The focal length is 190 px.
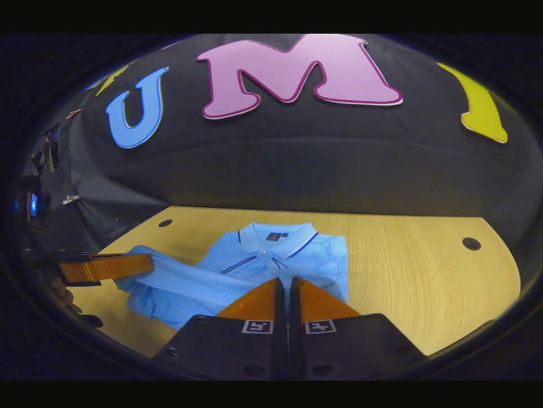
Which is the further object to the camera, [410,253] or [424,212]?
[424,212]

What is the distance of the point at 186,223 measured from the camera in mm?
503

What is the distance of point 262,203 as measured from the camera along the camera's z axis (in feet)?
1.544

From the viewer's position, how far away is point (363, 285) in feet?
0.670

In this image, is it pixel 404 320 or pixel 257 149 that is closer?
pixel 404 320

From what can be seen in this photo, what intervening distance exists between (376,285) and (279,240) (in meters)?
0.203

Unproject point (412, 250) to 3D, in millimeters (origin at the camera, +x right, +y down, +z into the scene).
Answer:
(243, 84, 244)

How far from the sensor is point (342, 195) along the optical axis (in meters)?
0.387

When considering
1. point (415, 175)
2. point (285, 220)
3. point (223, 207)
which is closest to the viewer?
point (415, 175)

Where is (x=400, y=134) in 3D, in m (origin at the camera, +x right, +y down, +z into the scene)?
(0.234, -0.154, 0.262)

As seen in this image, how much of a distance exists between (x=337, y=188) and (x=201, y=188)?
1.168 feet

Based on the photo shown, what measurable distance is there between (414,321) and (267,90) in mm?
443

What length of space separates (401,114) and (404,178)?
0.503ft

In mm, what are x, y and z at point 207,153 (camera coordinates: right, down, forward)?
(-149, -135, 405)

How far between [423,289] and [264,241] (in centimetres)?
29.5

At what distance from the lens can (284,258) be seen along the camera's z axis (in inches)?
11.63

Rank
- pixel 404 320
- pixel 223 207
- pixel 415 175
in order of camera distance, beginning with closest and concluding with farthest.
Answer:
pixel 404 320
pixel 415 175
pixel 223 207

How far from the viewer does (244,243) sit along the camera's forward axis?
0.356 metres

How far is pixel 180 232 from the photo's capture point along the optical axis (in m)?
0.454

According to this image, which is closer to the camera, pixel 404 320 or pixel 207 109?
pixel 404 320

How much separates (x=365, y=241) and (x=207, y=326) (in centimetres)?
31.4

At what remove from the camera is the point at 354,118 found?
0.893 feet

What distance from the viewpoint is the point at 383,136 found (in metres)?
0.279
